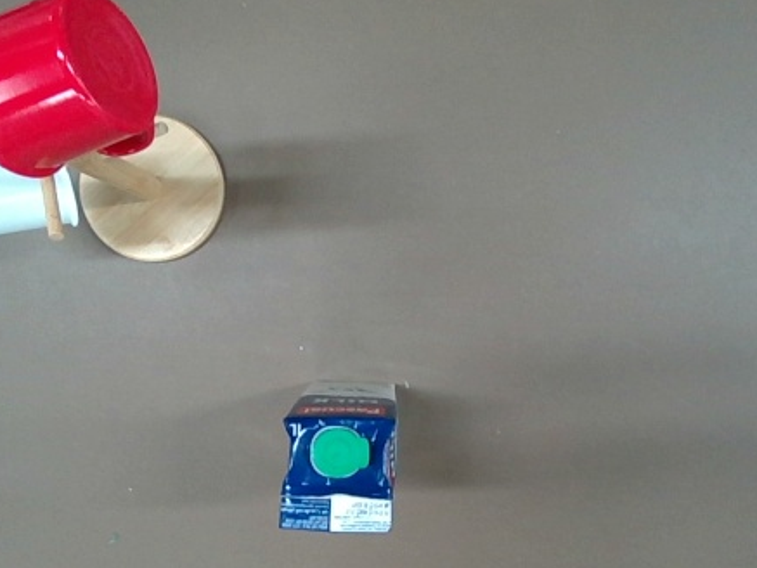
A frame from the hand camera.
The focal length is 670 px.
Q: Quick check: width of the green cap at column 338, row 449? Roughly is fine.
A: 4 centimeters
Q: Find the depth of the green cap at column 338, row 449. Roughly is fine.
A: 42 centimeters
